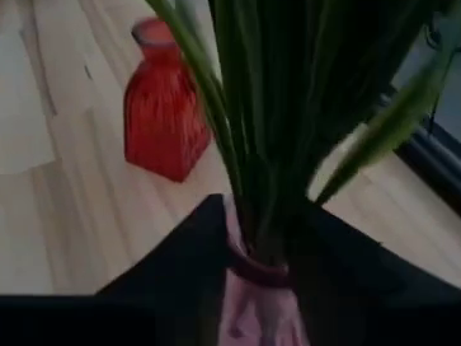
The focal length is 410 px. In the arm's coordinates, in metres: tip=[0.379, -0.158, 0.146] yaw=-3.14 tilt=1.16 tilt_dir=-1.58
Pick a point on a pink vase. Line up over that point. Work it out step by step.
Pink vase: at (262, 333)
Spot straight below the gripper: (260, 210)
Gap right in the image ≈ 0.002 m
Gap up in the image ≈ -0.023 m
Image right, in the arm's axes = (cos(yaw), sin(yaw)) = (cos(-3.14), sin(-3.14)) = (-1.000, -0.002)
Image up, in the arm's axes = (-sin(yaw), cos(yaw)) = (0.002, -1.000)
Move = gap right × image right + gap up × image up = 0.002 × (-1.000, -0.002) + (-0.023) × (0.002, -1.000) = (-0.002, 0.023) m
New position = tip + move = (0.379, -0.158) + (-0.002, 0.023) = (0.377, -0.135) m
Length of the move = √((-0.002)² + 0.023²) = 0.023 m
Lined up already (within 0.02 m)? 0.023 ≥ 0.02, so no
